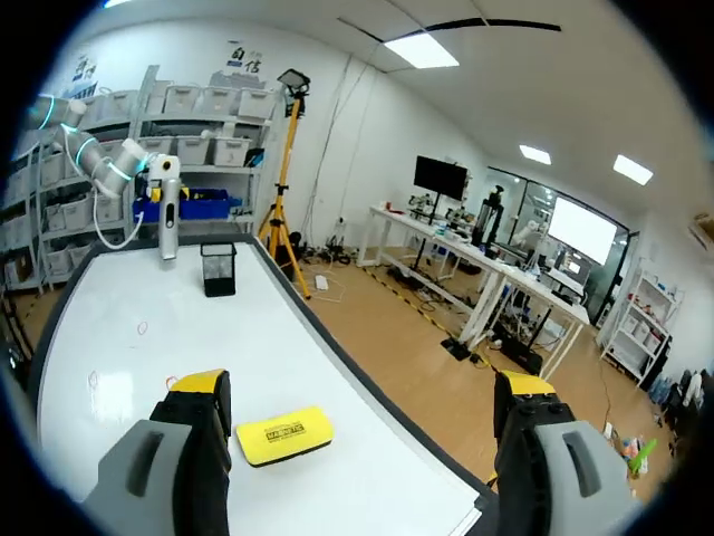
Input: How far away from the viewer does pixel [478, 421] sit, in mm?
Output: 1104 mm
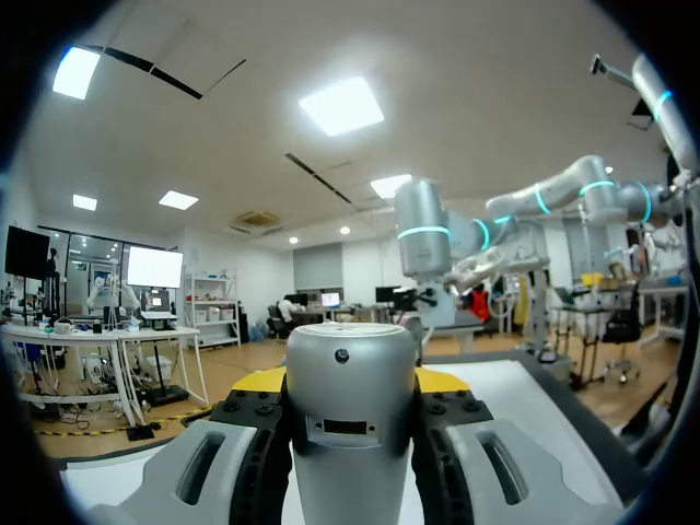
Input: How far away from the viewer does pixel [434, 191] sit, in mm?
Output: 416 mm
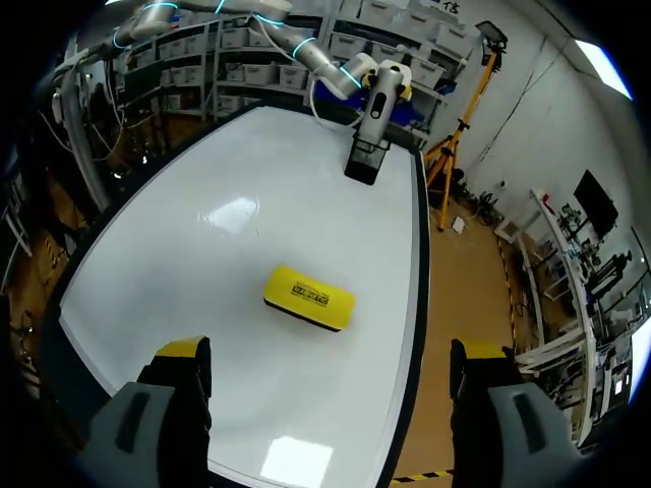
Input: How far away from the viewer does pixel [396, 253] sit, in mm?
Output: 363 mm
